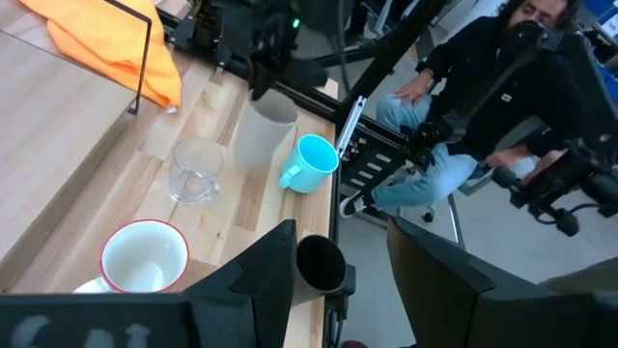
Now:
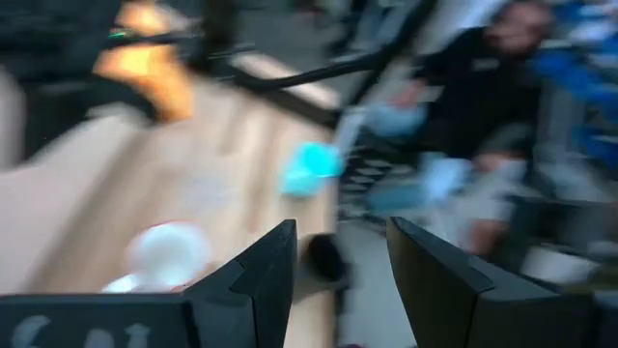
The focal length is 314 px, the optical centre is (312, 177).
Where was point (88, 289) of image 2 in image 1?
[56, 291]
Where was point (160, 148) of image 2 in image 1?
[147, 137]
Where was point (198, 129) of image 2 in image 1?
[190, 117]
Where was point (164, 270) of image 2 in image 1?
[137, 274]
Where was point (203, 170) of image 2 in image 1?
[192, 162]
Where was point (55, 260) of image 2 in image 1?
[20, 258]
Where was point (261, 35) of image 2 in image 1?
hidden
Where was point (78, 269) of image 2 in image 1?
[47, 268]
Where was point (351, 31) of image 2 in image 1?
[360, 20]
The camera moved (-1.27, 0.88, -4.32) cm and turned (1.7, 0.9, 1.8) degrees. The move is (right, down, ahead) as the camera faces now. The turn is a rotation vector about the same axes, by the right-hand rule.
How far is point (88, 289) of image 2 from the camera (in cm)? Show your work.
Same point in image 1: (56, 291)
Lens distortion: small
With the camera's turn undone = (56, 291) rotated by (-1.7, -0.9, -1.8) degrees = (49, 312)
Parallax in x = 49 - 88 = -39 px
Pixels from centre = 49 - 312 = -263 px
Depth = (focal length * move right - pixels from centre * move ahead) / parallax = (314 * (-1.27) - (-263) * (-4.32)) / (-39) = (-398.78 - 1136.16) / (-39) = -1534.94 / (-39) = 39.4 cm
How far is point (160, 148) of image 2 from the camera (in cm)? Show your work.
Same point in image 1: (147, 137)
Lens distortion: small
With the camera's turn undone = (147, 137) rotated by (-1.7, -0.9, -1.8) degrees = (140, 151)
Parallax in x = 140 - 160 = -20 px
Pixels from centre = 140 - 312 = -172 px
Depth = (focal length * move right - pixels from centre * move ahead) / parallax = (314 * (-1.27) - (-172) * (-4.32)) / (-20) = (-398.78 - 743.04) / (-20) = -1141.82 / (-20) = 57.1 cm
